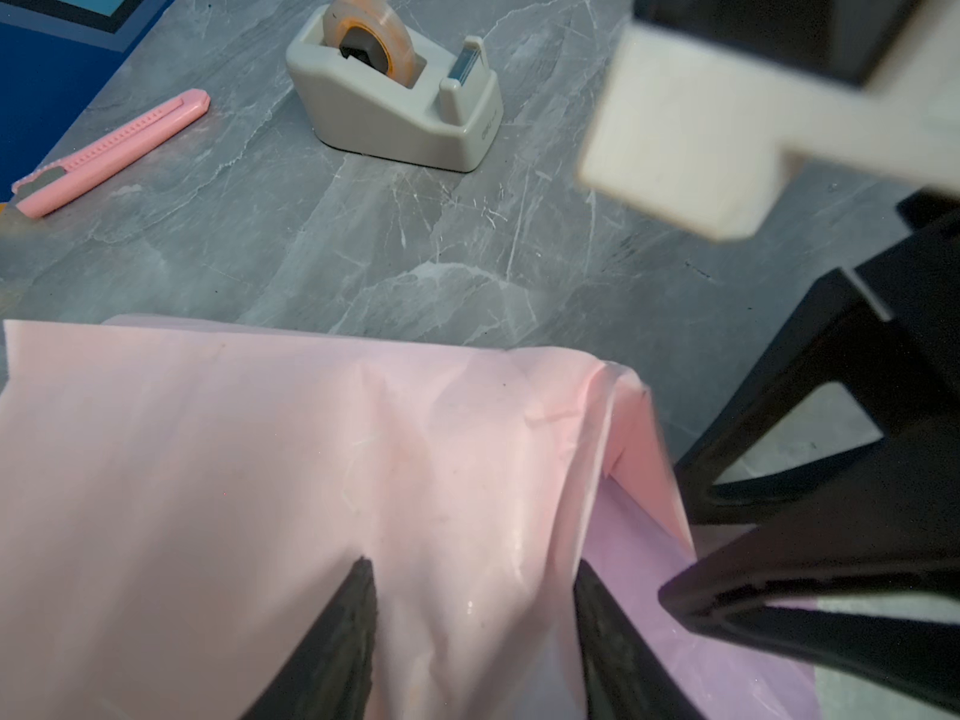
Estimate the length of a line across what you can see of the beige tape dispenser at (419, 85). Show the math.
Actual span ~ 12.1 cm
Endpoints: (286, 59), (502, 102)
Apparent span = sqrt((502 - 286)**2 + (102 - 59)**2) = 220 px
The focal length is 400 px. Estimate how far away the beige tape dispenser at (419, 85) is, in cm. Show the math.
Depth = focal length * actual span / apparent span = 400 * 12.1 / 220 = 22.0 cm
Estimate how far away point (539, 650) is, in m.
0.085
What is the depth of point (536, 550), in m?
0.093
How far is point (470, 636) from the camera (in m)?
0.086
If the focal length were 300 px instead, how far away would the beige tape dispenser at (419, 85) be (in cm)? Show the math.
Depth = focal length * actual span / apparent span = 300 * 12.1 / 220 = 16.5 cm
